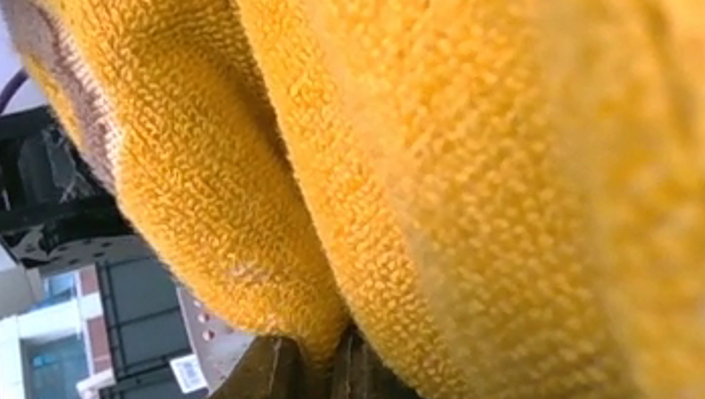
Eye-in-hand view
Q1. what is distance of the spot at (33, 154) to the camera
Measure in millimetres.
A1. 467

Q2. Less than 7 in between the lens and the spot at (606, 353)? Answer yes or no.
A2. Yes

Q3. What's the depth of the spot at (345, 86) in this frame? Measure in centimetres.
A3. 10.0

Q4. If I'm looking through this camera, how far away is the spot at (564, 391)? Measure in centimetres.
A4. 9.1

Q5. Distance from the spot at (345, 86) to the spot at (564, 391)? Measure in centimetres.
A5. 4.1

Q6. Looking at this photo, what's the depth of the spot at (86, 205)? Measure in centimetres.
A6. 46.1

